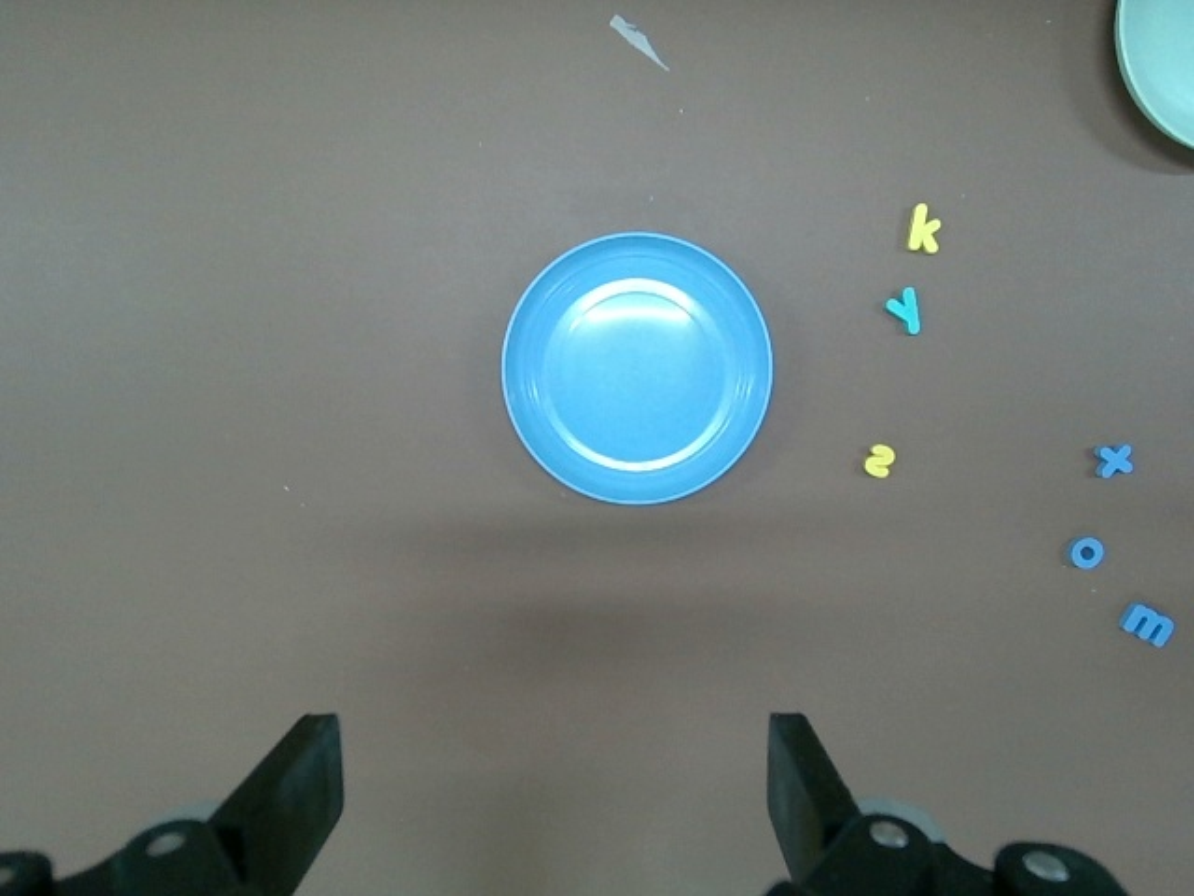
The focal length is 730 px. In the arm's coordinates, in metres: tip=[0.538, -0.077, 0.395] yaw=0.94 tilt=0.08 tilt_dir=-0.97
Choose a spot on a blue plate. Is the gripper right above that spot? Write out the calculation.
Blue plate: at (637, 355)
Spot straight below the gripper: (602, 454)
Offset right in the picture ≈ 0.027 m
Offset up in the picture ≈ 0.074 m
Picture right, in the arm's axes = (cos(yaw), sin(yaw)) = (cos(0.94), sin(0.94)) = (0.590, 0.808)
Picture up, in the arm's axes = (-sin(yaw), cos(yaw)) = (-0.808, 0.590)
Move = offset right * picture right + offset up * picture up = 0.027 * (0.590, 0.808) + 0.074 * (-0.808, 0.590) = (-0.044, 0.065) m
Goal = tip + move = (0.538, -0.077) + (-0.044, 0.065) = (0.494, -0.012) m
Length of the move = sqrt((-0.044)^2 + 0.065^2) = 0.078 m
Lined up (within 0.02 m)? 0.078 >= 0.02, so no
